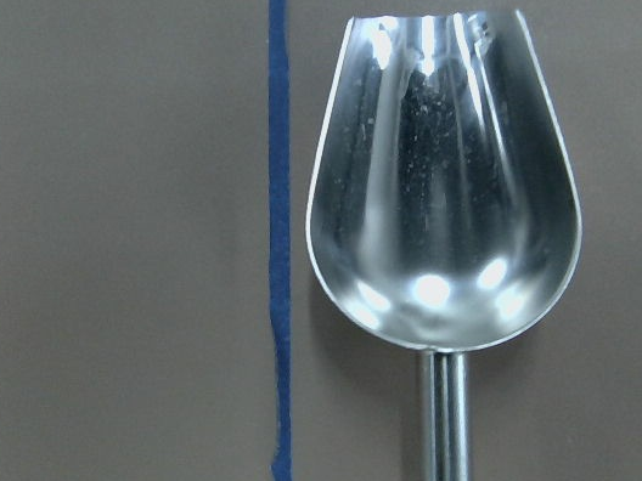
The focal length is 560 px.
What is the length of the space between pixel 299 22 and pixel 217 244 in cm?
11.0

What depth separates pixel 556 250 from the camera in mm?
216

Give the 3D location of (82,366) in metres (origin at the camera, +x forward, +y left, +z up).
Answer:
(0.264, 0.111, -0.059)

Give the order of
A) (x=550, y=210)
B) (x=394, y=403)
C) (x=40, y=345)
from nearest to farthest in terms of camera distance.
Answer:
(x=550, y=210) < (x=394, y=403) < (x=40, y=345)

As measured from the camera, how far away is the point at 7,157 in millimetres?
277

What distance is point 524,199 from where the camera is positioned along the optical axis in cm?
22.7

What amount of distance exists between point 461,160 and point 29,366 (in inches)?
8.64

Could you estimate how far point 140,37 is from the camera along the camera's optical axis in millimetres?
272

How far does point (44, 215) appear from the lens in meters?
0.272

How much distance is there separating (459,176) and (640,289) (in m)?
0.090

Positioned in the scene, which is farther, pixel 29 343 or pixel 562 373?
pixel 29 343

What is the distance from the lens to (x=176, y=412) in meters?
0.256

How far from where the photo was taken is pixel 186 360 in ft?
0.845

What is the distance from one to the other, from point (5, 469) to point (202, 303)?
12.3cm

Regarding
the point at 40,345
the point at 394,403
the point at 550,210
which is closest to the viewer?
the point at 550,210

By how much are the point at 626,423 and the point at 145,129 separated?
0.250m

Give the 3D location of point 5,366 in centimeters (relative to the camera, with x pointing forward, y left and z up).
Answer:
(26.9, 15.0, -6.0)

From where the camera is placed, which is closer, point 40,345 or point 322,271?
point 322,271

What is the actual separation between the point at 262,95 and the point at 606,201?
0.159 meters

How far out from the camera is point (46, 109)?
27.6 centimetres

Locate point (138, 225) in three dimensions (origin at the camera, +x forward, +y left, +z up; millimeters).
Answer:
(265, 86, 7)

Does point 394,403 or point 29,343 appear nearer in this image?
point 394,403

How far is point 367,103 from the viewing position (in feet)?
0.794
